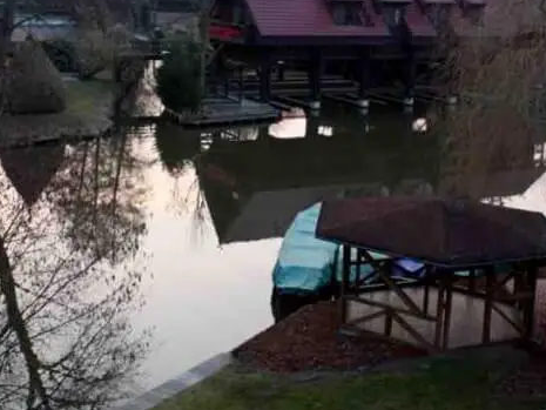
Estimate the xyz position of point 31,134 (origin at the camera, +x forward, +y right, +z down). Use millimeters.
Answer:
(25919, -7238, -2108)

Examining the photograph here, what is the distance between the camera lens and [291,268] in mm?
15104

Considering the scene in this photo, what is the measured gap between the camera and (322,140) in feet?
100

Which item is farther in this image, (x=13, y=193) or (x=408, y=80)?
(x=408, y=80)

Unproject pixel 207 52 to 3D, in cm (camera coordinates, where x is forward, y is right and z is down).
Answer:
(3190, -242, -563)

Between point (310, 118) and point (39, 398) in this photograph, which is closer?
point (39, 398)

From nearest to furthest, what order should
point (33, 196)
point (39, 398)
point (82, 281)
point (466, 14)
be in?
1. point (39, 398)
2. point (82, 281)
3. point (33, 196)
4. point (466, 14)

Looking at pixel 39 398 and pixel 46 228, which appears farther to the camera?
pixel 46 228

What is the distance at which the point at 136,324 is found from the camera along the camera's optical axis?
46.1ft

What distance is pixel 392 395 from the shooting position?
1051 cm

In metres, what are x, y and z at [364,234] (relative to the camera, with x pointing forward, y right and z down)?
(11.83, 1.22, 0.38)

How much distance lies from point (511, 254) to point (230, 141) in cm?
1872

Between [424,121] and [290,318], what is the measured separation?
22.4 meters

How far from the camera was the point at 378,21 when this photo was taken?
35127 millimetres

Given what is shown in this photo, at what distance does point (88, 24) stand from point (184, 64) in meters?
8.63

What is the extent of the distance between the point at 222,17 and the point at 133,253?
20.3 metres

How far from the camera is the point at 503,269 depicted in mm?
16107

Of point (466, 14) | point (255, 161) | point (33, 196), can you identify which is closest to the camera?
point (33, 196)

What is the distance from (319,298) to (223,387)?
4.30 m

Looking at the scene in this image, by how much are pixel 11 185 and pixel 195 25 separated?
2626cm

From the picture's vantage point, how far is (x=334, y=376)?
11174mm

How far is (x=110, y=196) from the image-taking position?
68.2 ft

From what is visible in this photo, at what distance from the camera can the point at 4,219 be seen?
48.2 feet
